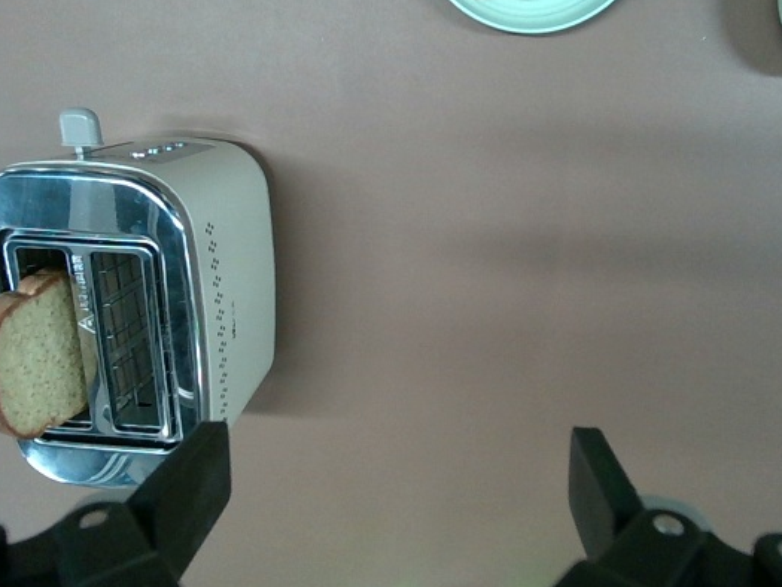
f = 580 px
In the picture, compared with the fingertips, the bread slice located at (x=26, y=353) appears higher.
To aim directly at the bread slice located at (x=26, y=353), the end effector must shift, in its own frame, down.
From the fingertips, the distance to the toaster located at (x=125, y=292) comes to 12.9 inches.
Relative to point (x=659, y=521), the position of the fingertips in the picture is higher.
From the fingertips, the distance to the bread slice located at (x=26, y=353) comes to 13.2 inches.
